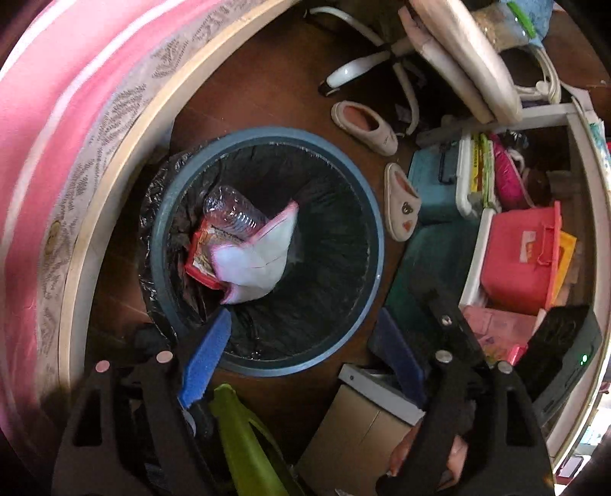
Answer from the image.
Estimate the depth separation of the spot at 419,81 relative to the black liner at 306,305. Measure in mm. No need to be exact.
366 mm

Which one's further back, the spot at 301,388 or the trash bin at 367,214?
the spot at 301,388

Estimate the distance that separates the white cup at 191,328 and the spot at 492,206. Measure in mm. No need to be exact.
The camera can't see the white cup from here.

